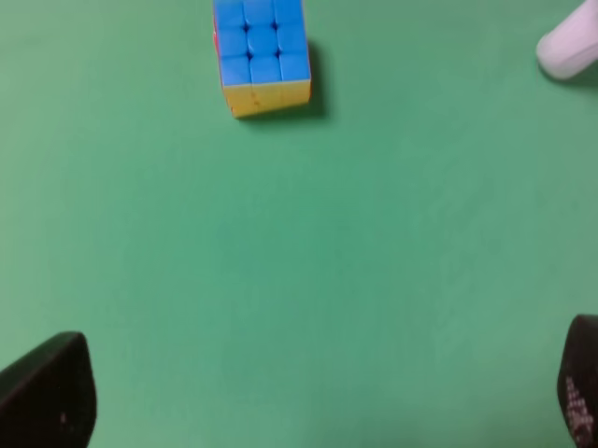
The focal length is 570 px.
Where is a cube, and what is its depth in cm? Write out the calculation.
Pixel: (260, 37)
Opposite edges: (219, 59), (308, 48)
Size in pixels = sqrt((308 - 219)**2 + (59 - 48)**2) = 90 px
Real size ~ 5.6 cm
Distance from the camera = focal length * real size / size in pixels = 570 * 5.6 / 90 = 35.5 cm
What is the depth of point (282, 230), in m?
0.40
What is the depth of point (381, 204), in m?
0.41
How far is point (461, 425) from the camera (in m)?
0.39
